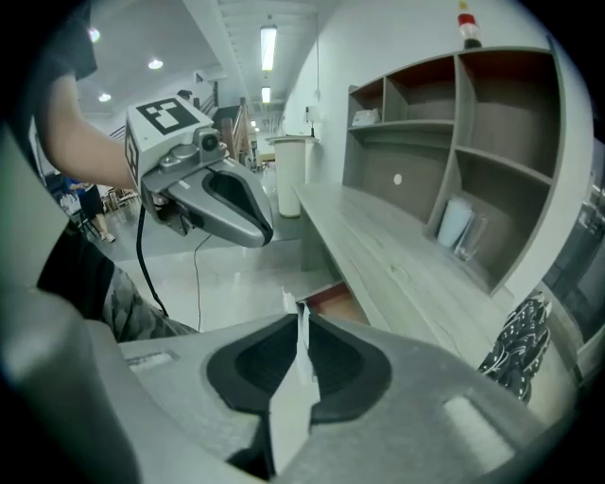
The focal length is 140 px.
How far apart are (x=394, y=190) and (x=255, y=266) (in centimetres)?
114.4

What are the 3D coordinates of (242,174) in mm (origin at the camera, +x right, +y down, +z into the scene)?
(-75, -84, 154)

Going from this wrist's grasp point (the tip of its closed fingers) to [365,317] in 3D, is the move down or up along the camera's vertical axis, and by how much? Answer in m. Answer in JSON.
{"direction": "down", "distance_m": 0.058}

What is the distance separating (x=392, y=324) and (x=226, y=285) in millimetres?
1234

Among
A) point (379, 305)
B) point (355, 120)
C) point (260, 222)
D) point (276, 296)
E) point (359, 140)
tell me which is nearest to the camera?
point (260, 222)

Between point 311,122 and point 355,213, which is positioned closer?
point 355,213

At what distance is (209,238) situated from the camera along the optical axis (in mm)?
1112

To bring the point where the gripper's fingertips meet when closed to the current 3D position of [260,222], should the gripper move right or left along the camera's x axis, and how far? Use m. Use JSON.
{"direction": "left", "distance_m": 0.037}

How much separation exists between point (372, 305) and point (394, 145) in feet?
2.378

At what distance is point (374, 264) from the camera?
11.11 inches

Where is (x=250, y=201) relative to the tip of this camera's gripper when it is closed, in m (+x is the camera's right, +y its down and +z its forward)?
(-0.050, -0.098, 0.035)

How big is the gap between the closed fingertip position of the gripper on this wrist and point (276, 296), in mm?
1012

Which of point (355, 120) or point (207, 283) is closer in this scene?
point (355, 120)

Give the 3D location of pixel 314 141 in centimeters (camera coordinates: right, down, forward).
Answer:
(10.6, -109.8, 132.4)

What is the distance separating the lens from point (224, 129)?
6.011ft

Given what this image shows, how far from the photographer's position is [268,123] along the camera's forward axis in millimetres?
4210

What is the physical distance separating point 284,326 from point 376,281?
21.6 cm

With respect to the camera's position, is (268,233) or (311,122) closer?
(268,233)

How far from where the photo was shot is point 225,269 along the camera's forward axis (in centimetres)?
116.2

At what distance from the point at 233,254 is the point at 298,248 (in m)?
0.541

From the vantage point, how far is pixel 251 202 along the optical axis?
14.1cm

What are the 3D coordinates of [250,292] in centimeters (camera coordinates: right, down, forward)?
(-42.8, 38.1, 105.2)

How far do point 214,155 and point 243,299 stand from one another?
1.080 meters

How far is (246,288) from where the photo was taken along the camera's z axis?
42.51 inches

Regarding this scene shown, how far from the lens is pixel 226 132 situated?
187.2 centimetres

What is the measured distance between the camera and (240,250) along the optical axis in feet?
3.556

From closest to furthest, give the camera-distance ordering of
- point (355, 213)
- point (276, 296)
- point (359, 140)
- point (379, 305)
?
1. point (379, 305)
2. point (355, 213)
3. point (359, 140)
4. point (276, 296)
